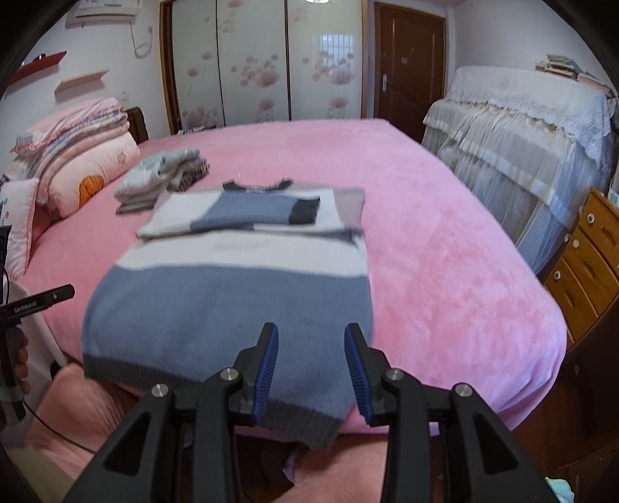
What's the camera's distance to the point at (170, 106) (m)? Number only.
1.86
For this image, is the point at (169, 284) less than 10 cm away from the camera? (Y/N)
N
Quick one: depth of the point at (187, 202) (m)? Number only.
0.46
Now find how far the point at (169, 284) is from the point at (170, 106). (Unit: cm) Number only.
279
